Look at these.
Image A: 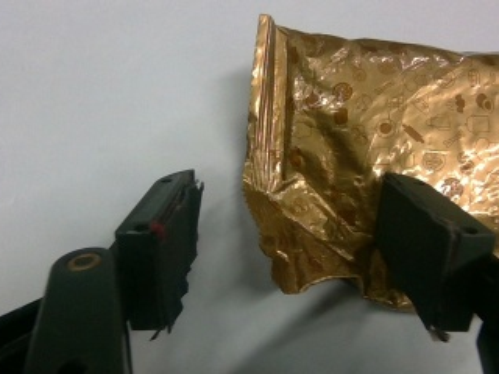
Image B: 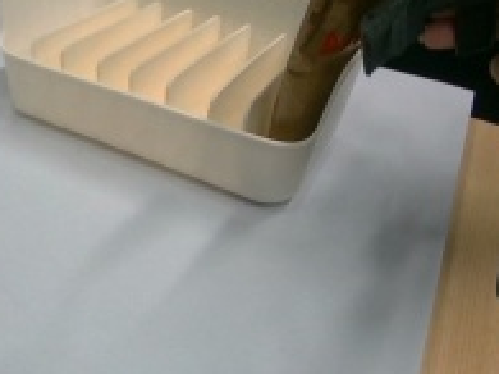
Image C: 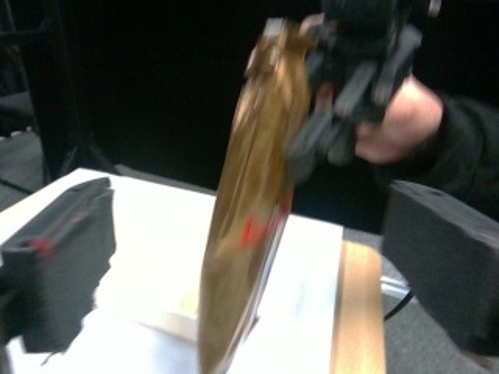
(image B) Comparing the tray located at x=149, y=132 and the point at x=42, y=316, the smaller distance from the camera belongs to the point at x=42, y=316.
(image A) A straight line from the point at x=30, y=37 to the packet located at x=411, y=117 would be 15.4 cm long.
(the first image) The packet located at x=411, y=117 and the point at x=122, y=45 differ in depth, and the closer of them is the packet located at x=411, y=117.
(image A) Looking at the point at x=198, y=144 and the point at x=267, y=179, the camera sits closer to the point at x=267, y=179.
